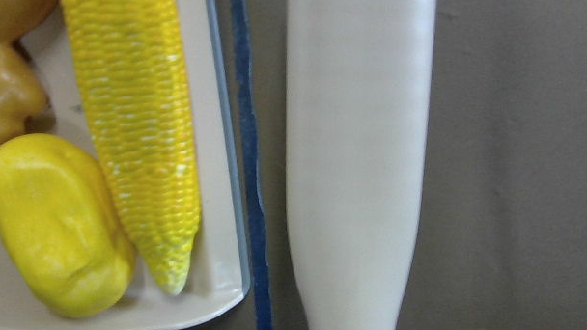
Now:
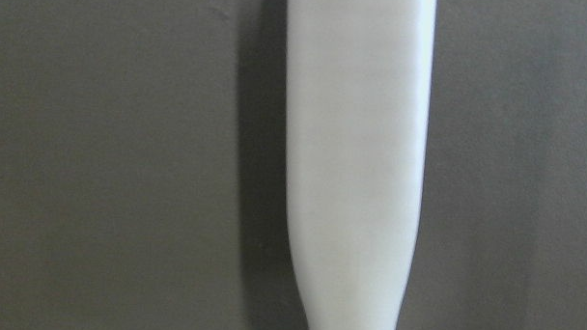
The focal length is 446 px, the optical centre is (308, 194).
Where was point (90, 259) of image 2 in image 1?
hidden
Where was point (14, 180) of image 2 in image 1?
hidden
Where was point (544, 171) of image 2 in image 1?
out of view
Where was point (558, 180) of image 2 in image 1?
out of view
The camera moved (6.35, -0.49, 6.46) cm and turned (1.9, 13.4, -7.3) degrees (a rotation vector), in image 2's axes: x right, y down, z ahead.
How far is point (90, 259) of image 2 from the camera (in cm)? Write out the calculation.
Match in image 1: hidden, so can't triangulate
Depth by eye ≈ 18.1 cm
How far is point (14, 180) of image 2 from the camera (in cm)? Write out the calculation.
Match in image 1: hidden, so can't triangulate
Depth by eye ≈ 17.7 cm
